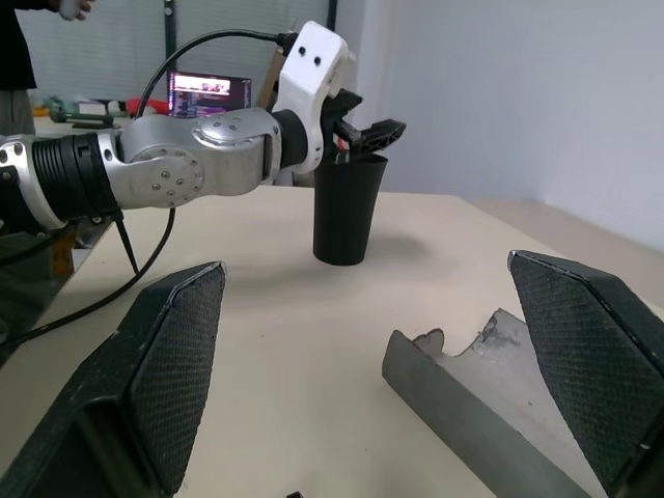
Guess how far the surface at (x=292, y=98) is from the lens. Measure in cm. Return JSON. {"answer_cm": 33.0}
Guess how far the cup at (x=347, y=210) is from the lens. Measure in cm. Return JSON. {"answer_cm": 41.9}
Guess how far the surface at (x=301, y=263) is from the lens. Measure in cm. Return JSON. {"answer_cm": 44.0}
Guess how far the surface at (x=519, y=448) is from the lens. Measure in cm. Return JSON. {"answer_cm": 19.7}
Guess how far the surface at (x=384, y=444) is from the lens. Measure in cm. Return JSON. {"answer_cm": 22.9}
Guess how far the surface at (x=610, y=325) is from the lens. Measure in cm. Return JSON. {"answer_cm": 6.7}
